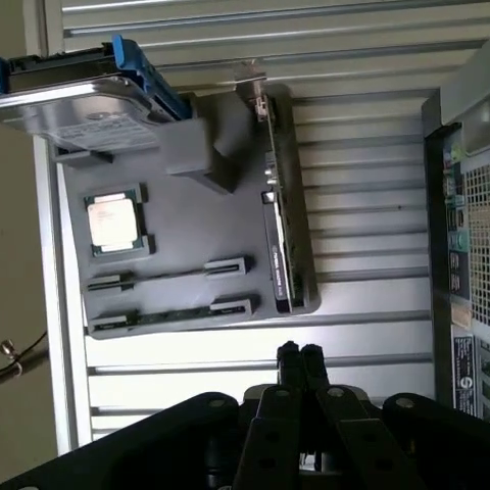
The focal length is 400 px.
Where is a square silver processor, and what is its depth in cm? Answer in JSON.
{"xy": [111, 213], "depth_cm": 35.0}
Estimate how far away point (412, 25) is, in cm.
34.7
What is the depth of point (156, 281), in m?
0.36
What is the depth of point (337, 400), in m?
0.11
